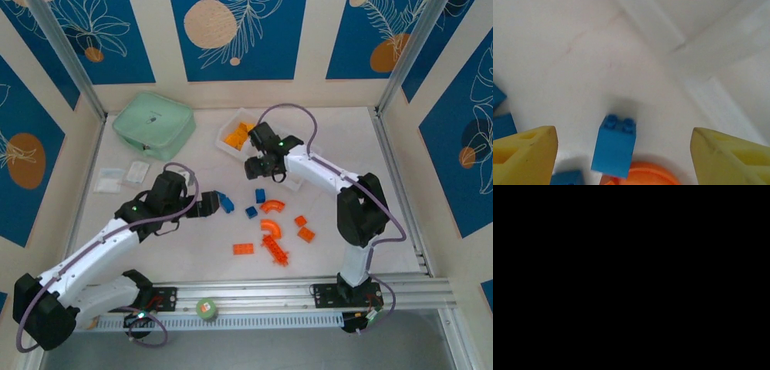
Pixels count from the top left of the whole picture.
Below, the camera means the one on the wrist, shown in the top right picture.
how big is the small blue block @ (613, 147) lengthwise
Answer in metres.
0.047 m
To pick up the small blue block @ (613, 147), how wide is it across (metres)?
0.032 m
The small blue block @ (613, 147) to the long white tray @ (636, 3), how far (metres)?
0.118 m
